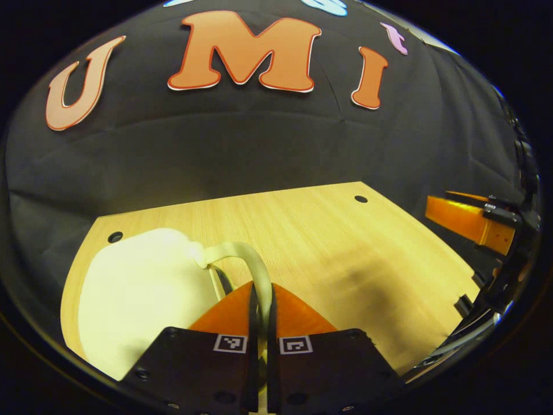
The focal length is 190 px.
- point (257, 317) depth estimate: 88 millimetres
- point (257, 317) → point (242, 181) length: 530 millimetres
- point (242, 181) distance from lens: 581 millimetres
